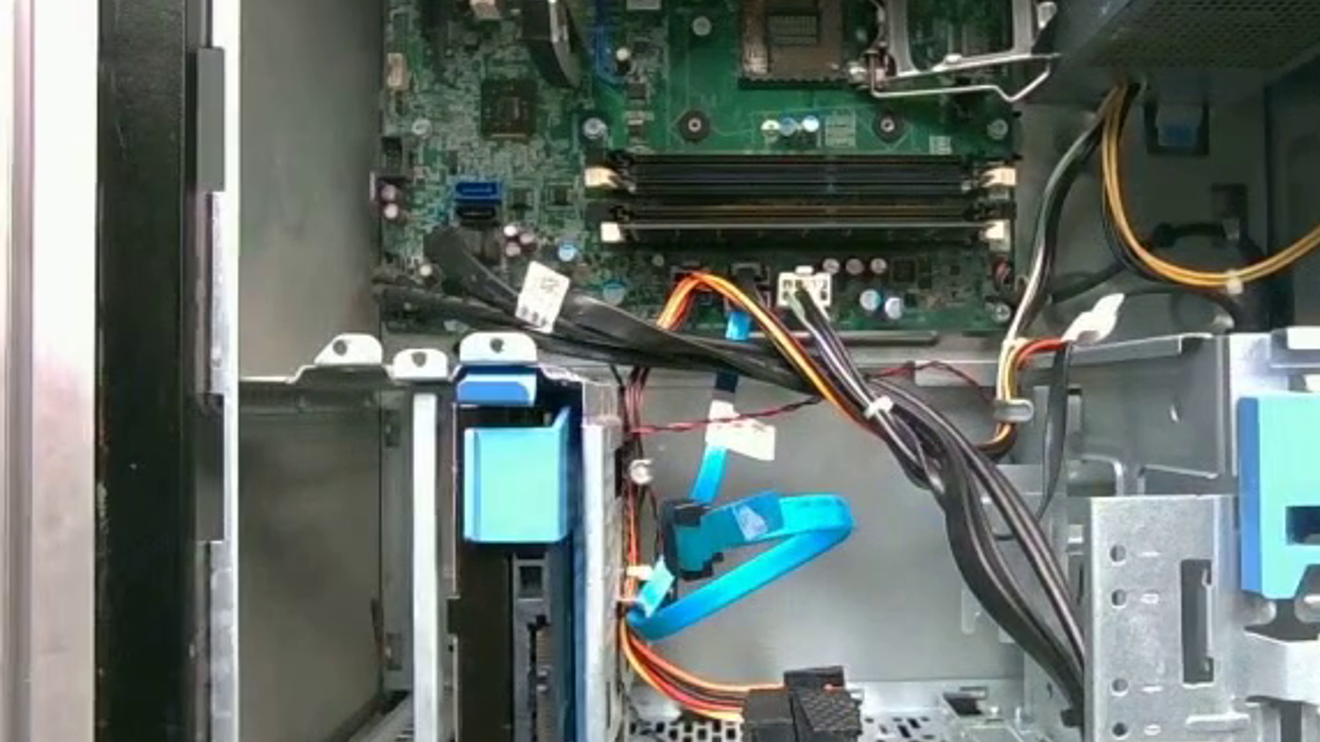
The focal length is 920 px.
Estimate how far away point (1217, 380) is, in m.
0.217
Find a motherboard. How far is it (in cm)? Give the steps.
Location: (685, 38)
Opposite edges: (386, 55), (1024, 75)
Span in the image = √((1024 − 386)² + (75 − 55)²) = 638 px
Actual span ≈ 24.0 cm
Depth = focal length × actual span ÷ span in the image = 920 × 24.0 ÷ 638 = 34.6 cm
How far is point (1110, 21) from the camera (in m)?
0.291
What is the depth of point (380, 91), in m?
0.351
